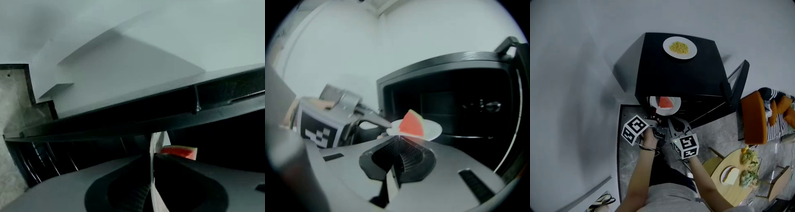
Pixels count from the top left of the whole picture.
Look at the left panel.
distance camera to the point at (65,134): 0.157 meters
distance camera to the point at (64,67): 0.570 meters
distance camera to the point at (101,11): 0.371 meters
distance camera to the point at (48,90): 0.598 meters
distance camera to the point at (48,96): 0.723 meters
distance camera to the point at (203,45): 0.330 meters
